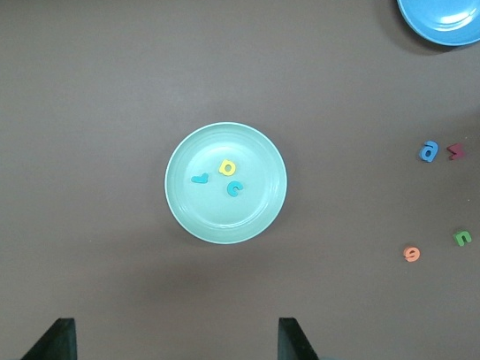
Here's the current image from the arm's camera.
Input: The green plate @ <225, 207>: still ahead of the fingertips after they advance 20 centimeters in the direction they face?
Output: Yes.
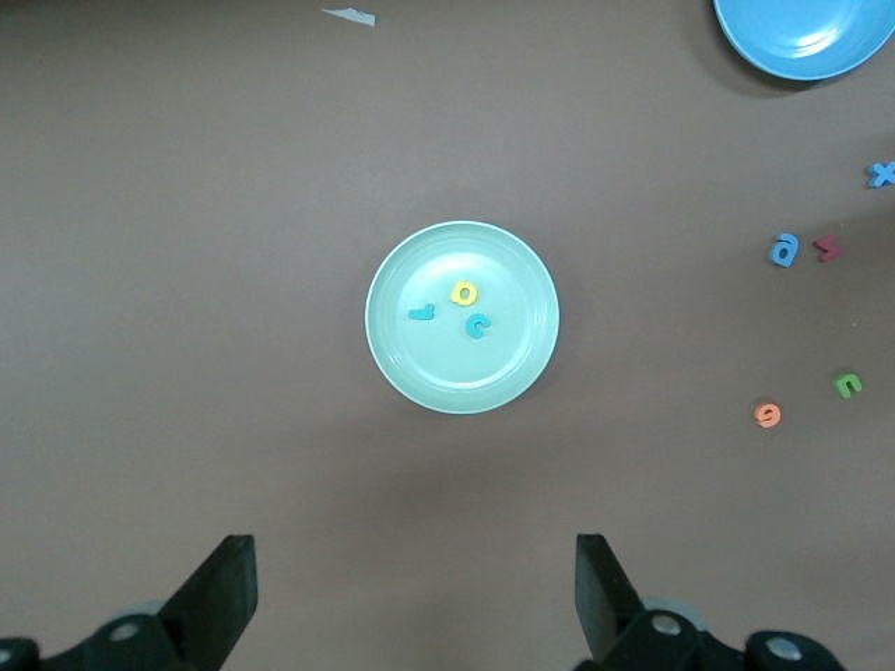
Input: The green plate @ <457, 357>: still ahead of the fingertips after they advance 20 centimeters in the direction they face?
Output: Yes.
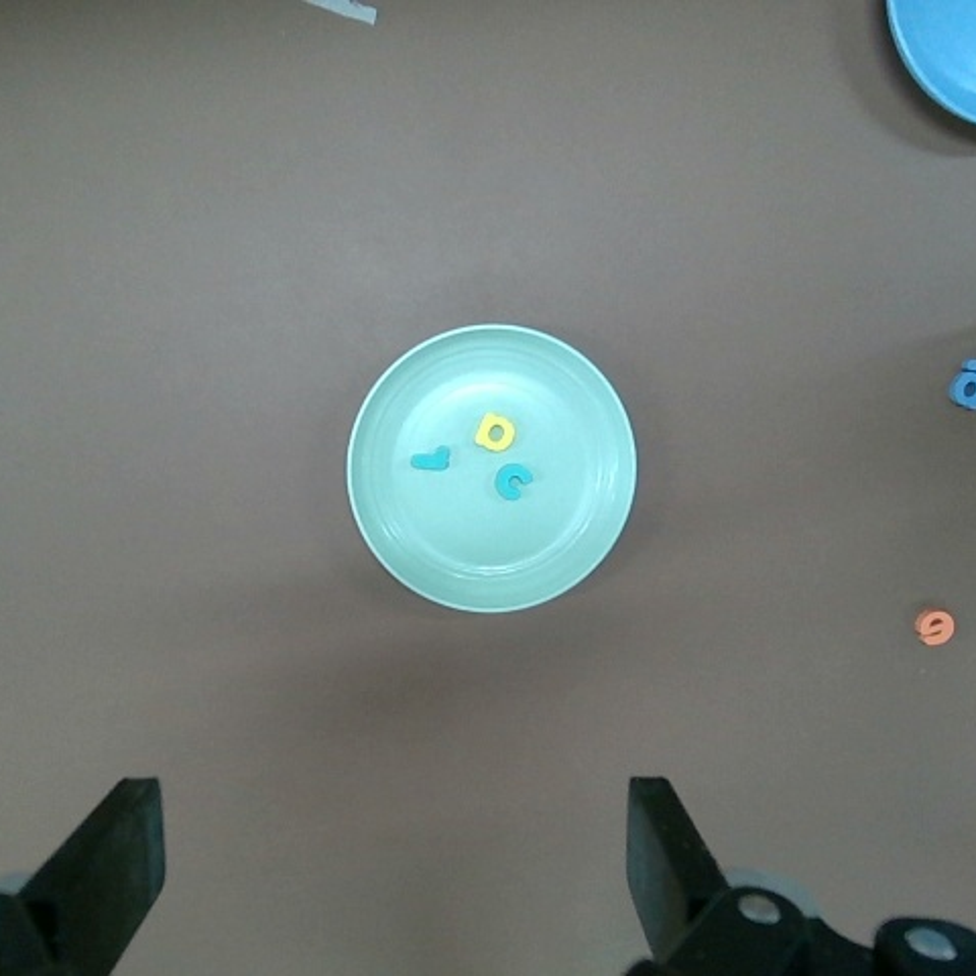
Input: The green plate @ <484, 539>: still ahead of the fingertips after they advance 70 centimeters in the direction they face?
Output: No.
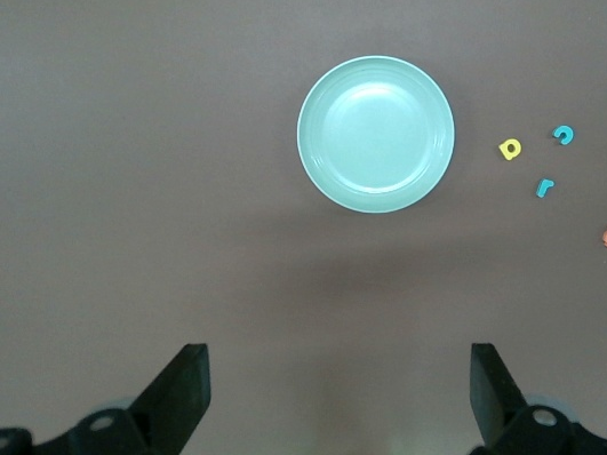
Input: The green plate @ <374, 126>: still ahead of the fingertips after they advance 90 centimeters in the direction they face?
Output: No.
